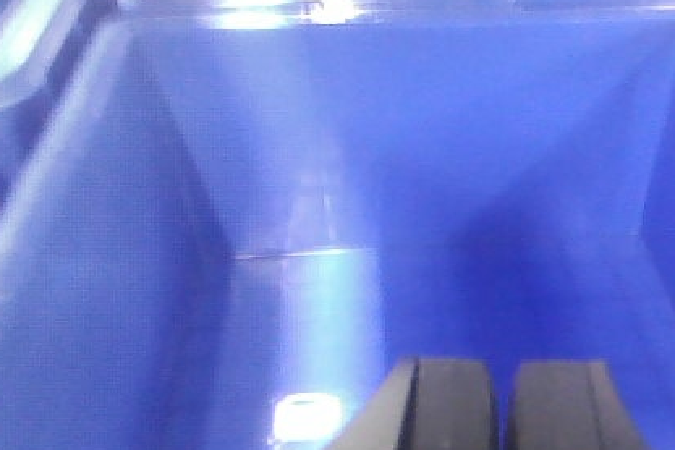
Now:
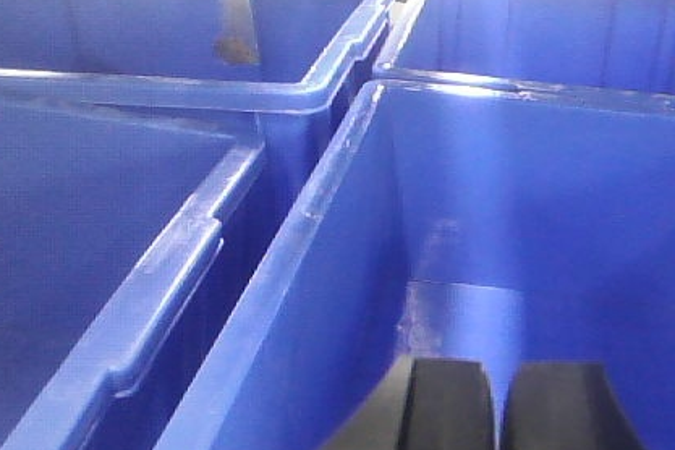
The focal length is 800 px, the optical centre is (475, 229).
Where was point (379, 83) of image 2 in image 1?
[126, 27]
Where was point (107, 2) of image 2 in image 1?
out of view
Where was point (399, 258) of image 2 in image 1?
[215, 237]
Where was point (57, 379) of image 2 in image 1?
out of view
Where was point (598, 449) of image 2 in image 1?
on the gripper
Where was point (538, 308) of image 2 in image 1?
[397, 267]
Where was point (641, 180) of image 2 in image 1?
[496, 101]
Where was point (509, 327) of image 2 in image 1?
[364, 302]
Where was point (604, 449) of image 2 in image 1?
on the gripper
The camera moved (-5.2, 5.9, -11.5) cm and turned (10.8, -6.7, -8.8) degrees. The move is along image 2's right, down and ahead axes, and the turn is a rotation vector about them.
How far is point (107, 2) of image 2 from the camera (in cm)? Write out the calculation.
Same point in image 1: out of view, so can't triangulate
Estimated depth: about 79.2 cm
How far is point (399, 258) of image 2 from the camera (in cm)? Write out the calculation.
Same point in image 1: (215, 237)
Lens distortion: small
Without the rotation = (215, 237) rotated by (-10.8, 6.7, 8.8) degrees = (302, 354)
Parallax in x = 302 - 399 = -97 px
Pixels from centre = 302 - 475 = -173 px
Depth = (focal length * move right - pixels from centre * move ahead) / parallax = (800 * (-5.2) - (-173) * (-11.5)) / (-97) = (-4160 - 1989.5) / (-97) = -6149.5 / (-97) = 63.4 cm
